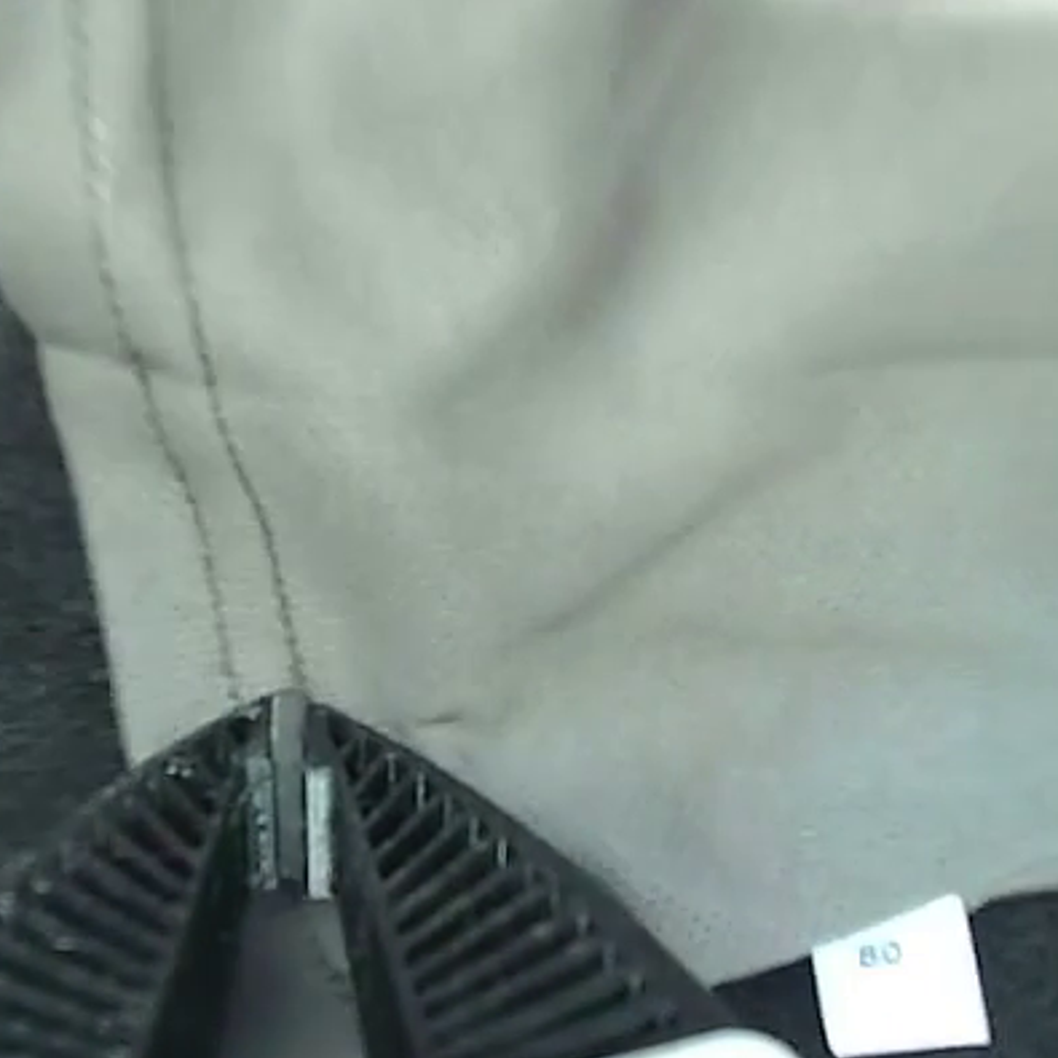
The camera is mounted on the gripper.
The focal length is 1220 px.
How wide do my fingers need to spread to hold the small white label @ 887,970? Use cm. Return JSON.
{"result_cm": 2.1}
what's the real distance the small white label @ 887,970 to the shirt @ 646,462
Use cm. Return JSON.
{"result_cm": 7.8}
